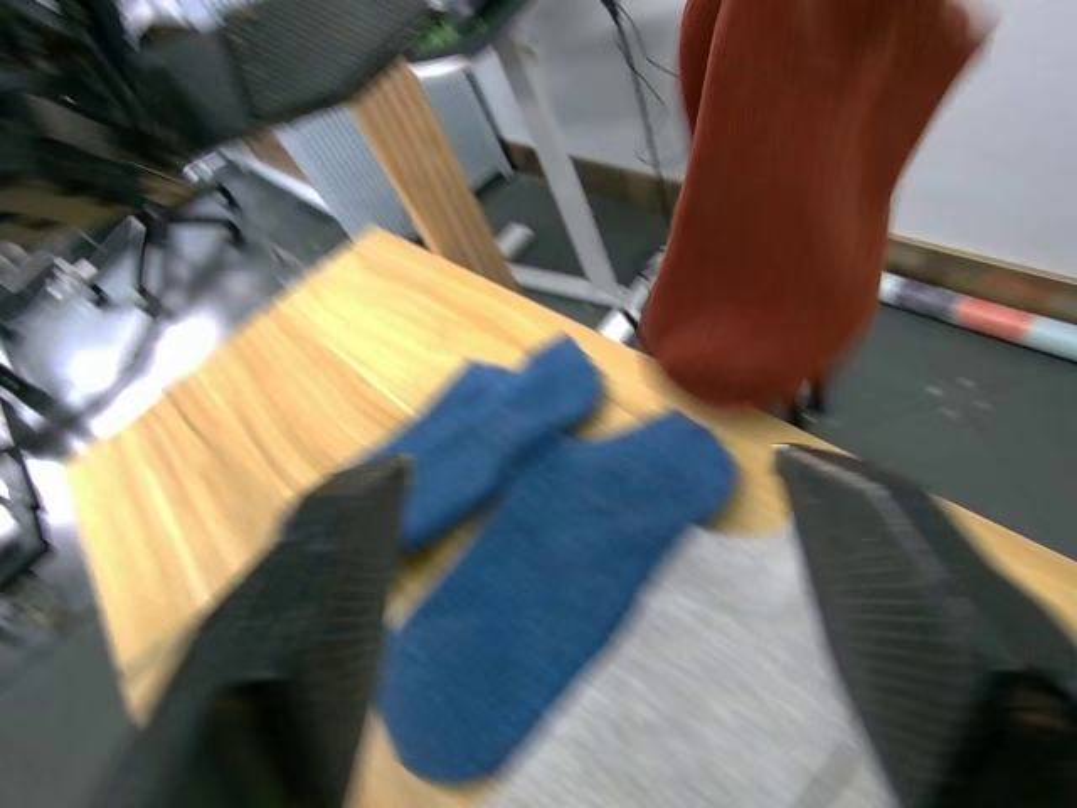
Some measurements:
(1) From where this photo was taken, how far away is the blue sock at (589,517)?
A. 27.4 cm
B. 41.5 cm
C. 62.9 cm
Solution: A
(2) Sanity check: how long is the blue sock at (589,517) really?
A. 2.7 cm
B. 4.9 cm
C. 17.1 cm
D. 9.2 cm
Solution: C
